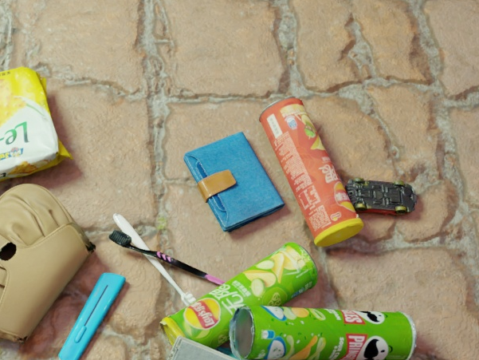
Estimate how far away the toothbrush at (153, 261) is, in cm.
102.4
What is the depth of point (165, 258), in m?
1.01
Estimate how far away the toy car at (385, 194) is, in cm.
106.4
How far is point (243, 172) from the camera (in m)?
1.04
